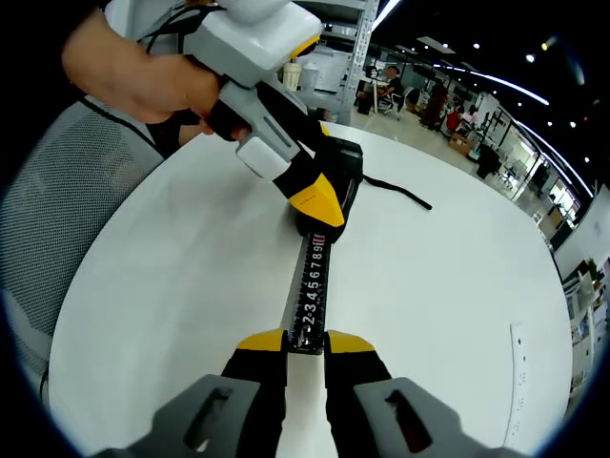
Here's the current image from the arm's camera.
which nearer the surface at x=155, y=159 or the surface at x=317, y=198 - the surface at x=317, y=198
the blade at x=312, y=277 → the surface at x=296, y=392 length - 89 mm
greater camera distance (the surface at x=434, y=144, the surface at x=296, y=392) - the surface at x=434, y=144
the blade at x=312, y=277 depth estimate - 152 mm
the surface at x=181, y=190 distance to camera - 220 mm
true distance the surface at x=181, y=190 to the surface at x=317, y=198 - 190 mm
camera-to-surface at x=215, y=156 distance - 277 mm
Distance (the surface at x=215, y=156, the surface at x=299, y=394) - 320 mm
